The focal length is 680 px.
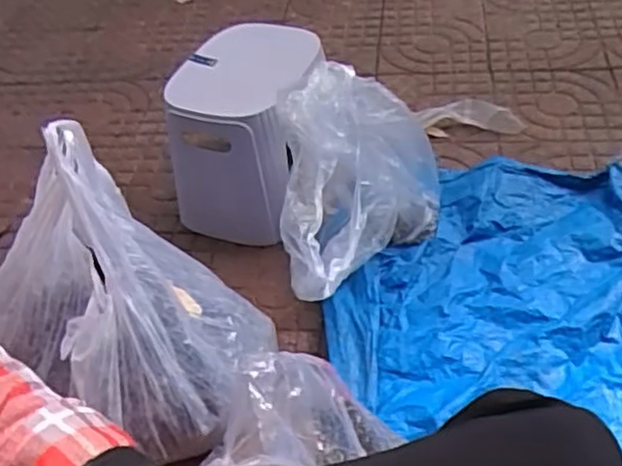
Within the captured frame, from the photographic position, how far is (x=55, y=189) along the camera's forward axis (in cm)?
69.3

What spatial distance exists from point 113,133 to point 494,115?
0.781 metres

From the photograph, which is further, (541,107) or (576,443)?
(541,107)

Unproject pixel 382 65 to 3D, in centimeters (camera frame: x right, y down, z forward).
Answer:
(16.0, -37.2, 150.2)

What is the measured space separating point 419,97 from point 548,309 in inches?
24.11

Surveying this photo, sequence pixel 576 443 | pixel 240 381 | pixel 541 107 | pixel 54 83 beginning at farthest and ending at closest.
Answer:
pixel 54 83 → pixel 541 107 → pixel 240 381 → pixel 576 443

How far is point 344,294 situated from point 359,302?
2.5 cm

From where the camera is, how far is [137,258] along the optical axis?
764mm

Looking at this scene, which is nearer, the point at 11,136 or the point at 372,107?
the point at 372,107

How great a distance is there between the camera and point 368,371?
931 millimetres

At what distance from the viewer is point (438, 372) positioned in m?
0.958

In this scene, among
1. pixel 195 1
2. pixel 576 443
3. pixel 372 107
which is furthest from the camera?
pixel 195 1

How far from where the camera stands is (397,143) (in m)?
1.092

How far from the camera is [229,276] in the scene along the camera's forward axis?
3.669ft

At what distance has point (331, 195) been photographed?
1.062m

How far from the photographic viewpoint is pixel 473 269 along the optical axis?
108.2 cm

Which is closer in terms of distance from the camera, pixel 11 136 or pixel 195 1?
pixel 11 136

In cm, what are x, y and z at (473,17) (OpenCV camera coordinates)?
(38.6, -51.2, 160.2)

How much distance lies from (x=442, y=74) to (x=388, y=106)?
0.574m

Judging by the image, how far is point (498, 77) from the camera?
4.838 feet

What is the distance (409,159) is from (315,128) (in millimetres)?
253

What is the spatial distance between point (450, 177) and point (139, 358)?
0.690m

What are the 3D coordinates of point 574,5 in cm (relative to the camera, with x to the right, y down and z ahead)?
(62.9, -54.3, 160.0)
